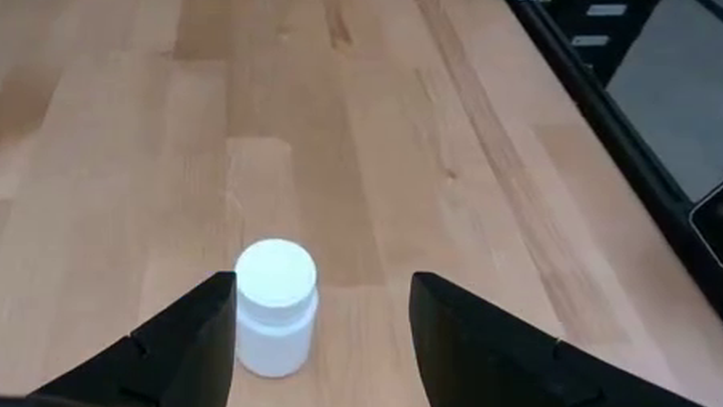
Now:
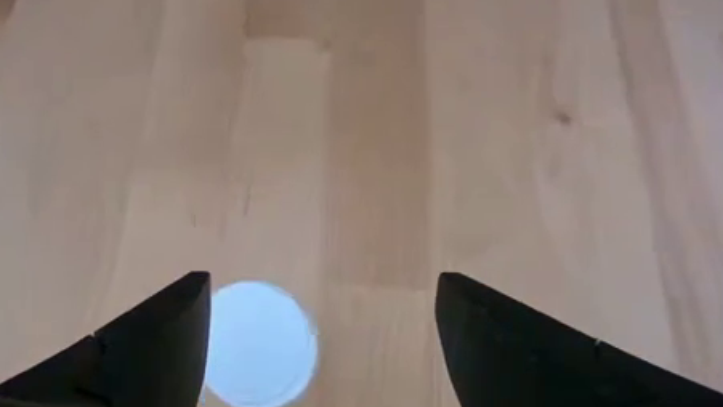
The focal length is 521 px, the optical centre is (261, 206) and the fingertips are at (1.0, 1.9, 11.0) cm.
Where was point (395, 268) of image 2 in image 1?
[357, 273]
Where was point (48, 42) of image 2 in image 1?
[74, 143]
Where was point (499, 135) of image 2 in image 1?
[413, 187]
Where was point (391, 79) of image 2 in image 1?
[335, 158]
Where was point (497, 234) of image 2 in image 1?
[423, 246]
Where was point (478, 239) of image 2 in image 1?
[411, 250]
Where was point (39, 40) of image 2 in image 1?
[66, 142]
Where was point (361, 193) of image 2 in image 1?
[325, 228]
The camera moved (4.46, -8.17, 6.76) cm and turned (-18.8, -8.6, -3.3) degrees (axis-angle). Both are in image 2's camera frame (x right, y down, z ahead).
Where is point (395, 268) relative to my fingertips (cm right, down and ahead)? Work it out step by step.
Same point in image 1: (357, 273)
Lens distortion: small
Corrected for the turn = (357, 273) rotated by (18.8, 8.6, 3.3) degrees = (444, 107)
Shift in y = 107 - 268 = -161 px
Pixels from centre = 107 - 206 = -99 px
Depth = (focal length * move down - pixels from centre * move ahead) / shift = (521 * (-8.17) - (-99) * 6.76) / (-161) = (-4256.57 - (-669.24)) / (-161) = -3587.33 / (-161) = 22.3 cm
Right of the camera = (x - centre x) * depth / focal length = (395 - 261) * 22.3 / 521 = 5.7 cm
Down from the camera = (y - centre y) * depth / focal length = (268 - 206) * 22.3 / 521 = 2.7 cm
From the fingertips = (right, down, depth) - fingertips = (5.7, 2.7, 22.3) - (1.0, 1.9, 11.0) = (4.7, 0.8, 11.3) cm
If I closed now, would that point be between the fingertips? no
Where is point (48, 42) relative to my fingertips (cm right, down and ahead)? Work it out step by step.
Same point in image 1: (74, 143)
Lens distortion: small
Corrected for the turn = (74, 143) rotated by (18.8, 8.6, 3.3) degrees = (154, -47)
Shift in x = 154 - 48 = 106 px
Pixels from centre = 154 - 261 = -107 px
Depth = (focal length * move right - pixels from centre * move ahead) / shift = (521 * 4.46 - (-107) * 6.76) / 106 = (2323.66 - (-723.32)) / 106 = 3046.98 / 106 = 28.7 cm
Right of the camera = (x - centre x) * depth / focal length = (48 - 261) * 28.7 / 521 = -11.7 cm
Down from the camera = (y - centre y) * depth / focal length = (42 - 206) * 28.7 / 521 = -9.0 cm
From the fingertips = (right, down, depth) - fingertips = (-11.7, -9.0, 28.7) - (1.0, 1.9, 11.0) = (-12.7, -10.9, 17.7) cm
If I closed now, would that point be between the fingertips? no
